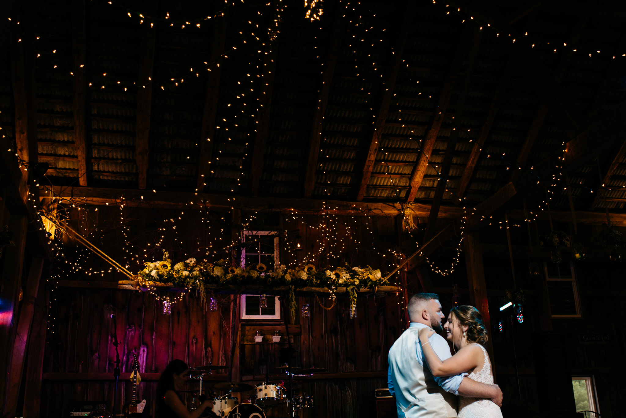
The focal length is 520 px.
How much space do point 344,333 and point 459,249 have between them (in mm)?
2441

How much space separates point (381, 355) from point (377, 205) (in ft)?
8.97

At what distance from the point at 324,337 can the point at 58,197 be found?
4.90 m

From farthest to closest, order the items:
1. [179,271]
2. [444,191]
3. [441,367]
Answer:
1. [444,191]
2. [179,271]
3. [441,367]

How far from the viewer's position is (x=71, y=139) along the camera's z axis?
27.8 ft

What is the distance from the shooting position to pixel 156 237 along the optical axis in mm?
8734

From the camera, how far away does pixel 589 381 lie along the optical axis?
32.2 feet

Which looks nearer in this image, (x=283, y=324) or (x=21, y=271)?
(x=21, y=271)

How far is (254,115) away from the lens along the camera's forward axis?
8.80 meters

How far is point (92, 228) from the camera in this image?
854cm

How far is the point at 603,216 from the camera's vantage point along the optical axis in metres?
10.5

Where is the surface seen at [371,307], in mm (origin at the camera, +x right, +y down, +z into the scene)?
(1031, 1725, 9156)

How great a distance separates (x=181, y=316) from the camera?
8.39m

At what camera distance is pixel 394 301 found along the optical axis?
928cm

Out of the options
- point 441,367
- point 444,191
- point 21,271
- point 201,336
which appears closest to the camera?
point 441,367

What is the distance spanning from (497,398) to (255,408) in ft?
16.1

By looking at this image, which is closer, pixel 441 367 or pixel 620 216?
pixel 441 367

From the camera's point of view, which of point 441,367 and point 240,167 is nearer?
point 441,367

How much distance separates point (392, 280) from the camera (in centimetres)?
946

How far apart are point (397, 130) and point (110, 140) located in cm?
493

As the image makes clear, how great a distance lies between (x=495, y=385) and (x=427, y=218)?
6.89 m

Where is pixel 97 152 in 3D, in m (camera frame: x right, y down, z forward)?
(-3.57, -0.94, 8.65)

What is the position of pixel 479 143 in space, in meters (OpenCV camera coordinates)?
(3.05, -1.20, 9.55)
